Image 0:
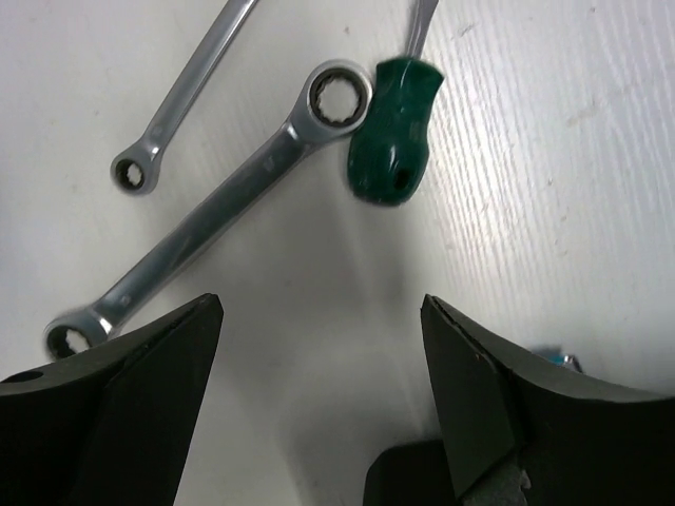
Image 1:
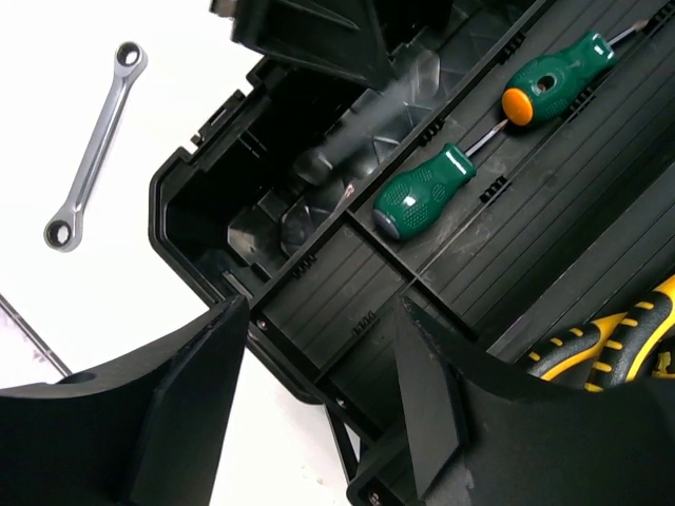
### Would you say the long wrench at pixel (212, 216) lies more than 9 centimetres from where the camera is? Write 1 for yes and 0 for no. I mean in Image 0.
1

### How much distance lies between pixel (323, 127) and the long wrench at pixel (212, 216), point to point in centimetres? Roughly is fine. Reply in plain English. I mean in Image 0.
About 7 centimetres apart.

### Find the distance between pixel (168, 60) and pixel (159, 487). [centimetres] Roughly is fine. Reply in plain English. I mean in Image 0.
About 18 centimetres, straight-line.

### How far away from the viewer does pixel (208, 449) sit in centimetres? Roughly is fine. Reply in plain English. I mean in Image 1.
It's about 11 centimetres away.

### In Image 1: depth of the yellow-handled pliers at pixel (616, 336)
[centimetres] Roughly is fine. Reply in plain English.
About 16 centimetres from the camera.

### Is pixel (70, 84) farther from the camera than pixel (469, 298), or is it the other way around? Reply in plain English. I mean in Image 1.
Pixel (70, 84) lies farther out.

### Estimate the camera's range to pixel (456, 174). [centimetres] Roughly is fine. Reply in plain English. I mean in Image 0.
The depth is 19 centimetres.

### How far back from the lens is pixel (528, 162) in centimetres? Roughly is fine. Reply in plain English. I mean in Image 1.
Somewhere near 24 centimetres.

